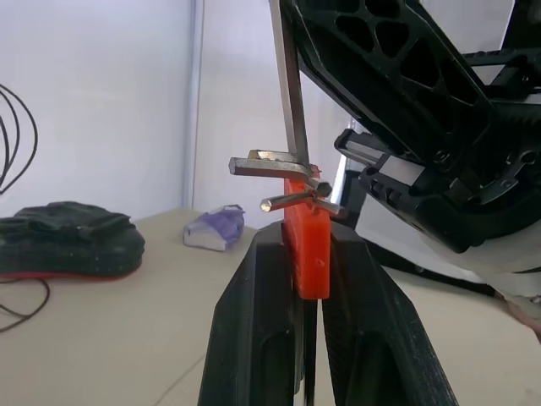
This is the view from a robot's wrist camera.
The depth gap between the orange-red hex key holder at <304, 255> and the farther spot at pixel <14, 272> is 0.383 meters.
In this image, the depth of the spot at pixel <521, 286> is roughly 0.136 meters.
Between the spot at pixel <370, 117> and the spot at pixel <491, 276>, the one lying at greater depth is the spot at pixel <491, 276>.
The distance from the camera to the spot at pixel <363, 265> is 0.073 meters.
In this image, the depth of the spot at pixel <338, 37> is roughly 0.075 meters.
